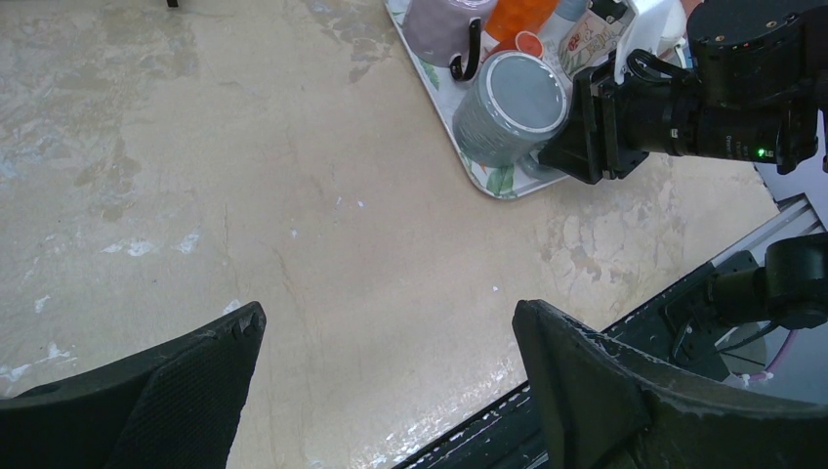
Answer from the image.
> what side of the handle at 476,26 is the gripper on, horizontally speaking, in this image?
Left
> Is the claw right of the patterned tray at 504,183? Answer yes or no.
No
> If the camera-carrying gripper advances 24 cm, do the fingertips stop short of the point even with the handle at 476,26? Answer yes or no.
Yes
